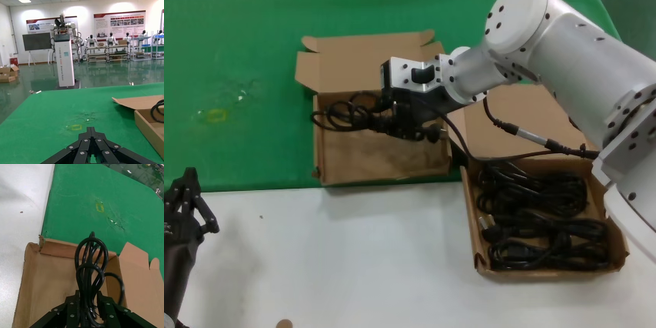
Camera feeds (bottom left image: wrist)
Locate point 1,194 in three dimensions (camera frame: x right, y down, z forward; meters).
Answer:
(-0.204, -0.131, 0.332)

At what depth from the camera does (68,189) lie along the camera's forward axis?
1.454 feet

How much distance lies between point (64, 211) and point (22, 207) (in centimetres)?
11.4

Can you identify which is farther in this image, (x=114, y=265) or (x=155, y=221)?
(x=155, y=221)

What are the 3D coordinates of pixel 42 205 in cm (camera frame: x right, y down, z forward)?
(-10.9, -11.2, 37.2)

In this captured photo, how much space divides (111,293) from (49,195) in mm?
323

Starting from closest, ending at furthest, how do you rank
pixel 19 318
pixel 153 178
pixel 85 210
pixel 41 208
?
1. pixel 19 318
2. pixel 41 208
3. pixel 85 210
4. pixel 153 178

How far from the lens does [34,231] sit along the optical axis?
32.3 centimetres

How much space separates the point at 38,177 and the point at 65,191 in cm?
9.4

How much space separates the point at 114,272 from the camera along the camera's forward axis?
1.064 ft

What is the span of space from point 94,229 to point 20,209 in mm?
212

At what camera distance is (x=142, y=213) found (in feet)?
1.922

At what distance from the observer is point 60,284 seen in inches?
11.26

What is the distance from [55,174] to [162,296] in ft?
1.696

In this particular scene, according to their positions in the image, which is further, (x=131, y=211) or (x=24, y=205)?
(x=131, y=211)

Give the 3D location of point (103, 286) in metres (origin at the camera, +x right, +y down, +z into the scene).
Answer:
(0.053, 0.101, 0.331)

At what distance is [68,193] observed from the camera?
1.426 feet

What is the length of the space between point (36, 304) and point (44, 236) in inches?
5.90

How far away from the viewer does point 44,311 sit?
0.249 m

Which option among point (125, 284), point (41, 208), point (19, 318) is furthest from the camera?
point (41, 208)

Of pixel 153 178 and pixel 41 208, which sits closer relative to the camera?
pixel 41 208

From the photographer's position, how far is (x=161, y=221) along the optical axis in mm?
628

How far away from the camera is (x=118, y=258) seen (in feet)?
1.071
